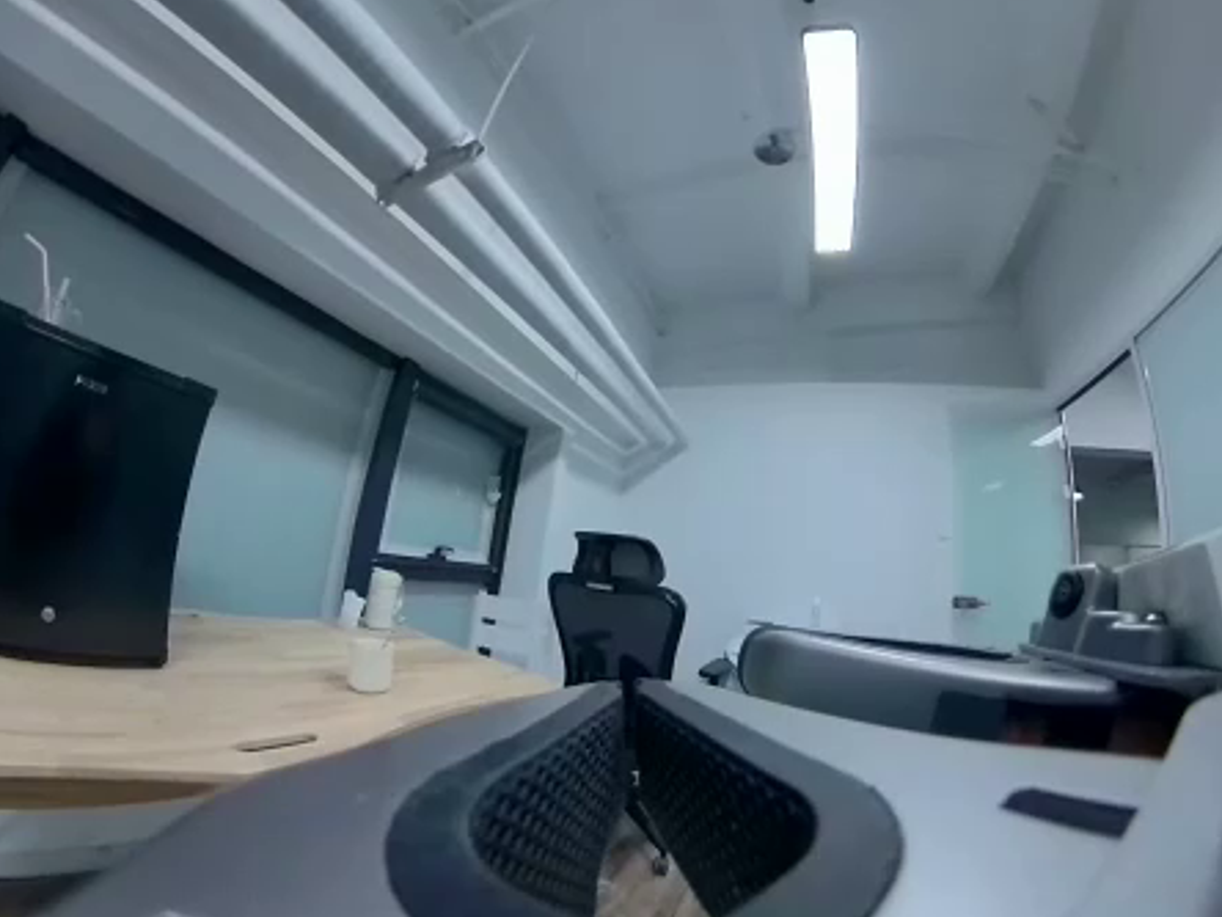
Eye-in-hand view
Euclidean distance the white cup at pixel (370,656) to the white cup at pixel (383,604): 54 centimetres
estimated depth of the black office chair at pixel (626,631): 128 centimetres
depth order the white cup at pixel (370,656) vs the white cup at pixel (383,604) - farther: the white cup at pixel (383,604)
